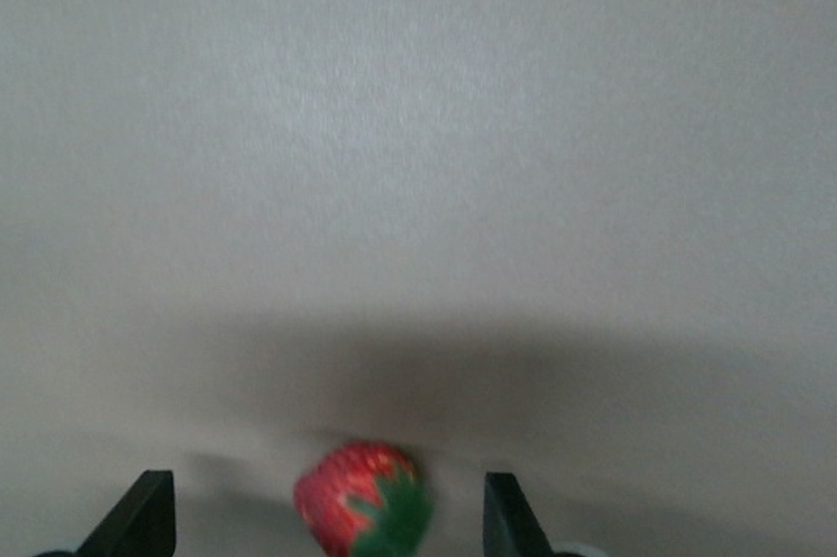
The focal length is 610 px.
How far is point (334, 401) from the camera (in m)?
0.168
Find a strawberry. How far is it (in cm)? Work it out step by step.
Position in the image: (364, 503)
Edge pixels: (315, 539), (419, 475)
Span in the image = √((419 - 315)² + (539 - 475)²) = 122 px
Real span ≈ 3.1 cm
Distance from the camera = focal length × real span / span in the image = 610 × 3.1 / 122 = 15.5 cm
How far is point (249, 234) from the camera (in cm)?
16.9
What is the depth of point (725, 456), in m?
0.157
